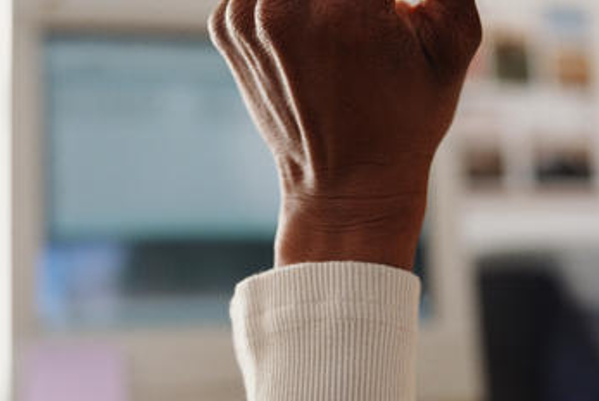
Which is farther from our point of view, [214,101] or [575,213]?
[575,213]

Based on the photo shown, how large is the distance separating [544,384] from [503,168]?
343 mm

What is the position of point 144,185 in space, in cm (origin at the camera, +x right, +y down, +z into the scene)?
(-15, -2, 125)

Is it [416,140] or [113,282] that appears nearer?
[416,140]

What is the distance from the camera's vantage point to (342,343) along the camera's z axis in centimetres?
55

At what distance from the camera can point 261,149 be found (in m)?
1.29

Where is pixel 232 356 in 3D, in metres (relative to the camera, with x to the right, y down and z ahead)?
(-0.06, 0.15, 1.22)

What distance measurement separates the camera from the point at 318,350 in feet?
1.80

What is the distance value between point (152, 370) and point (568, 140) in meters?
0.71

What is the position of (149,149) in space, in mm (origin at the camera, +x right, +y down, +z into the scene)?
(-151, -52, 1261)

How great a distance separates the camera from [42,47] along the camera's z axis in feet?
4.10

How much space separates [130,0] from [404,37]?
2.48 ft

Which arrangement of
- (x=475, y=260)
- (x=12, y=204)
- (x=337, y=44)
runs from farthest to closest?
(x=475, y=260)
(x=12, y=204)
(x=337, y=44)

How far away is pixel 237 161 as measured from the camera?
1.28 m

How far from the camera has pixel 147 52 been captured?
4.20ft

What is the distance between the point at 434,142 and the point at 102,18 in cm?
75

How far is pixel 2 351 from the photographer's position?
1.19 m

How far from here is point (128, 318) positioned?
4.02 ft

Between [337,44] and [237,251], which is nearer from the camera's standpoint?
[337,44]

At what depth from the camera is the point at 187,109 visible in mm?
1275

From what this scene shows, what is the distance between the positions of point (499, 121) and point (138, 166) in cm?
57

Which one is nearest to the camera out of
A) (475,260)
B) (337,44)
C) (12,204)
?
(337,44)

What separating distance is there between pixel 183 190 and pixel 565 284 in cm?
45
